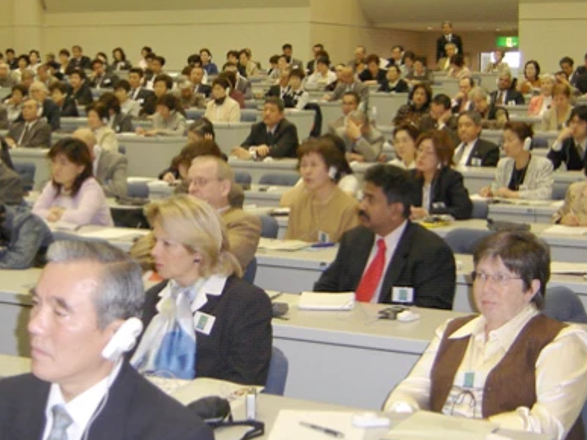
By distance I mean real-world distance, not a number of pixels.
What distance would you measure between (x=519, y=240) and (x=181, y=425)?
1492mm

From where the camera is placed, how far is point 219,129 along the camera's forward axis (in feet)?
44.9

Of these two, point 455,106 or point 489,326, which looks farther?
point 455,106

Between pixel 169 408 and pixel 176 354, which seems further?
pixel 176 354

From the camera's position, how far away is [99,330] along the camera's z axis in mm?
2310

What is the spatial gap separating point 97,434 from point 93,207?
4684 millimetres

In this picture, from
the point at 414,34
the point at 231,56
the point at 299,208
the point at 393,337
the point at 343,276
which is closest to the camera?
the point at 393,337

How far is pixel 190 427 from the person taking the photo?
2.28 m

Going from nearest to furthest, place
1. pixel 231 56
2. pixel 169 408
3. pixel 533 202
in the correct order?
pixel 169 408 → pixel 533 202 → pixel 231 56

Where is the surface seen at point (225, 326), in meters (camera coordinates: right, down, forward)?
(-0.21, 0.33, 3.57)

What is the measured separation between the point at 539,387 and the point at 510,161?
18.2 ft

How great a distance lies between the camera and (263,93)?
18.2m

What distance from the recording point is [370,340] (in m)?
4.20

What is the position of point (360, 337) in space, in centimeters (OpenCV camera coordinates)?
(24, 42, 421)

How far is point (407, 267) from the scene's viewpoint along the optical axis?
4.91m

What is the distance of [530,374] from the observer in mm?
3319

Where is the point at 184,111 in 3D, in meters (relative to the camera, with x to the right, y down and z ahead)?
(-1.42, -1.41, 15.12)

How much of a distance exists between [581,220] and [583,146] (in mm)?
2623

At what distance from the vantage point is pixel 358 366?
4.27 m

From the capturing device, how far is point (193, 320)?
142 inches

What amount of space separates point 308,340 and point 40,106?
11270 mm

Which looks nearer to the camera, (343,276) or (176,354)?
(176,354)

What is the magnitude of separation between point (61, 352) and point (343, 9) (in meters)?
22.2
